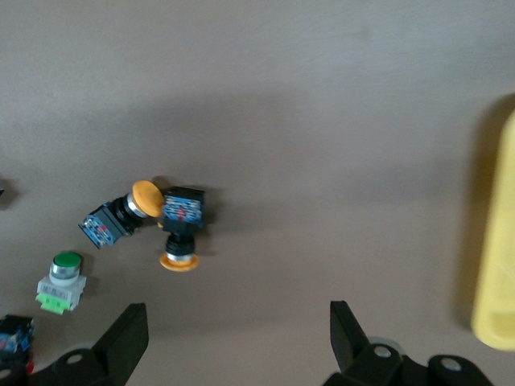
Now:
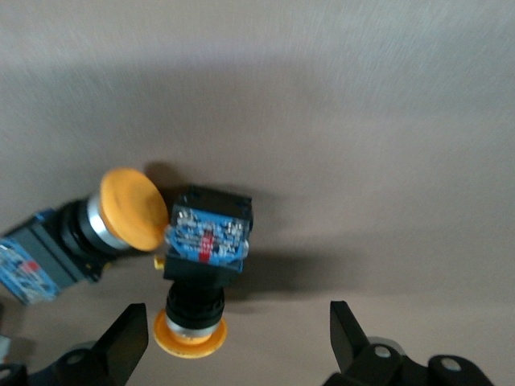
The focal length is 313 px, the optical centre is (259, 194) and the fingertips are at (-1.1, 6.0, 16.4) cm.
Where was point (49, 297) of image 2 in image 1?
[110, 244]
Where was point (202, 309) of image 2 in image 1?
[182, 246]
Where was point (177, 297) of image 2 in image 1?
[170, 240]
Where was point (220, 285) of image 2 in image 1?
[190, 232]
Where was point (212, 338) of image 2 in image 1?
[190, 262]
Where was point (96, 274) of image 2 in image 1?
[132, 231]
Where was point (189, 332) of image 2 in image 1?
[177, 257]
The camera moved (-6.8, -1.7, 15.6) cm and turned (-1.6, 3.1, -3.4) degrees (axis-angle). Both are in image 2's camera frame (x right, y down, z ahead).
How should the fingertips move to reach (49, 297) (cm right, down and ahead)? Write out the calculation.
Match in image 1: (110, 244)
Lens distortion: small
Without the rotation = (110, 244) rotated by (1.6, -3.1, 3.4) degrees = (87, 227)
Shift in y = 227 - 297 = -70 px
Pixels from centre = 227 - 194 = 33 px
Depth = (focal length * move down - pixels from centre * move ahead) / shift = (313 * (-1.7) - 33 * 15.6) / (-70) = (-532.1 - 514.8) / (-70) = -1046.9 / (-70) = 15.0 cm
Right of the camera: about -10.2 cm
Down from the camera: about 5.0 cm
From the fingertips = (right, down, depth) - fingertips = (-10.2, 5.0, 15.0) - (-1.1, 6.0, 16.4) = (-9.1, -1.0, -1.4) cm
Between the fingers? no
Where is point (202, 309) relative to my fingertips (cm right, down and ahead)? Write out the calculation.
Match in image 1: (182, 246)
Lens distortion: small
Without the rotation = (182, 246) rotated by (1.6, -3.1, 3.4) degrees = (161, 233)
Shift in y = 233 - 309 = -76 px
Pixels from centre = 233 - 194 = 39 px
Depth = (focal length * move down - pixels from centre * move ahead) / shift = (313 * (-1.7) - 39 * 15.6) / (-76) = (-532.1 - 608.4) / (-76) = -1140.5 / (-76) = 15.0 cm
Right of the camera = (x - centre x) * depth / focal length = (202 - 259) * 15.0 / 313 = -2.7 cm
Down from the camera = (y - centre y) * depth / focal length = (309 - 194) * 15.0 / 313 = 5.5 cm
From the fingertips = (right, down, depth) - fingertips = (-2.7, 5.5, 15.0) - (-1.1, 6.0, 16.4) = (-1.6, -0.5, -1.4) cm
Between the fingers? yes
